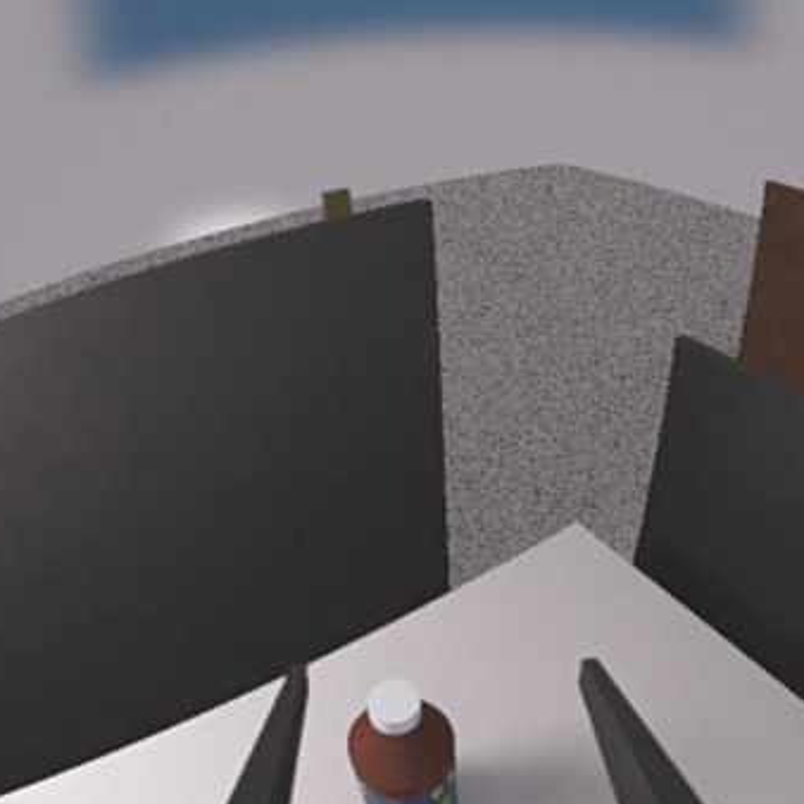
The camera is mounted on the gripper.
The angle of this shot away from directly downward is 58 degrees.
